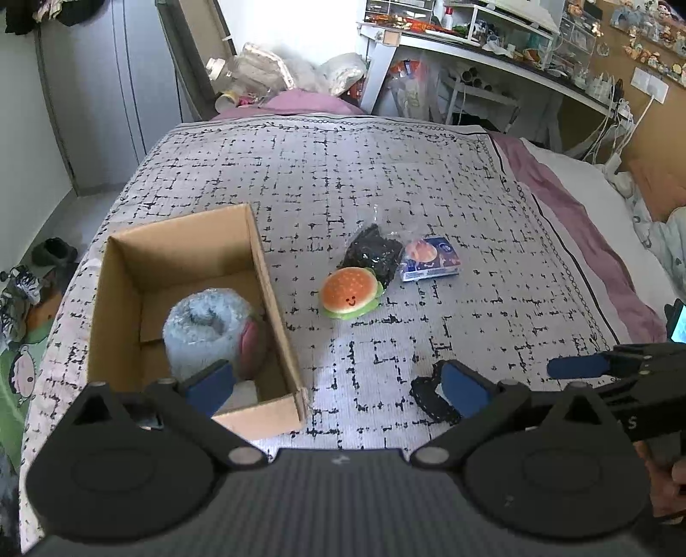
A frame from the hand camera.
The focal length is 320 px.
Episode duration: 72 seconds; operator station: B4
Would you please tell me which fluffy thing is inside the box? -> A pale blue fluffy item is inside the box.
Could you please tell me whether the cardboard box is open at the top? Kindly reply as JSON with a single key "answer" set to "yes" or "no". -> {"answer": "yes"}
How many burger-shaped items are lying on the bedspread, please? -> Just one.
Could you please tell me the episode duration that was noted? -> The episode duration noted is 72 seconds.
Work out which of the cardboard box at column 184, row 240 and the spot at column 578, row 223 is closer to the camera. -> The cardboard box
